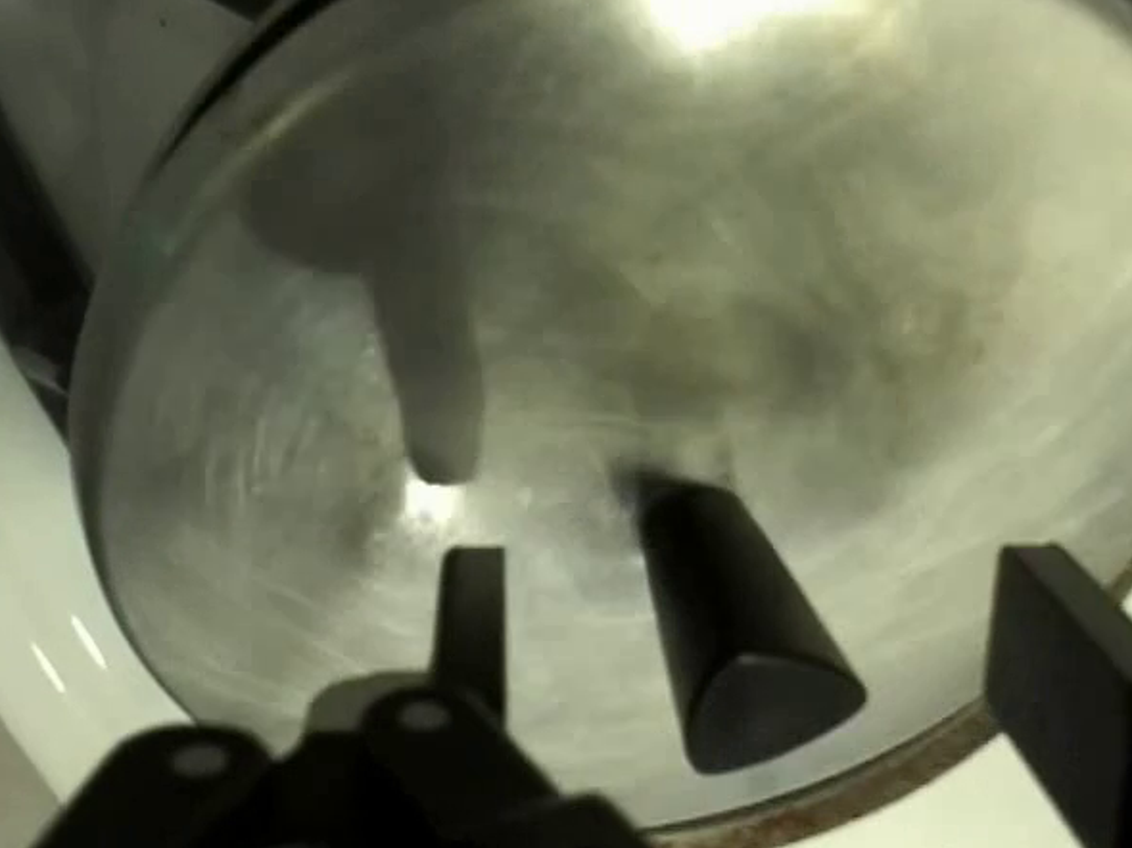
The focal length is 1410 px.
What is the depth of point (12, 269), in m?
0.261
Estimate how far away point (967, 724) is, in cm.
20.6
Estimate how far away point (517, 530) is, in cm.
17.4
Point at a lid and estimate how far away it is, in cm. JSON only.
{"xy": [705, 198], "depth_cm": 15.1}
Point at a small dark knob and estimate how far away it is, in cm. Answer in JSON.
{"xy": [756, 668], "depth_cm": 15.1}
